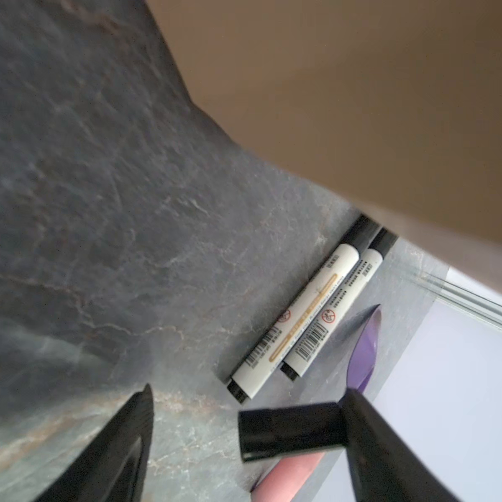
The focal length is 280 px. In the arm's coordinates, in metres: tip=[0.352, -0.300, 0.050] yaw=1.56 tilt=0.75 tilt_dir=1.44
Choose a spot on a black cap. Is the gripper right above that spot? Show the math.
Black cap: pixel (384, 241)
Spot straight below the gripper: (238, 410)
Offset right in the image ~ 0.163 m
Offset up in the image ~ -0.012 m (as if seen from straight overhead; perspective puts the point's pixel above the landing spot)
Image right, in the arm's axes = (cos(yaw), sin(yaw)) = (cos(1.56), sin(1.56)) = (0.011, 1.000)
Image up, in the arm's axes = (-sin(yaw), cos(yaw)) = (-1.000, 0.011)
Move = offset right * image right + offset up * image up = 0.163 * (0.011, 1.000) + (-0.012) * (-1.000, 0.011) = (0.014, 0.163) m
Target = tip + move = (0.352, -0.300) + (0.014, 0.163) = (0.366, -0.137) m
Distance to move = sqrt(0.014**2 + 0.163**2) = 0.164 m
Lined up (within 0.02 m)? 0.164 >= 0.02, so no
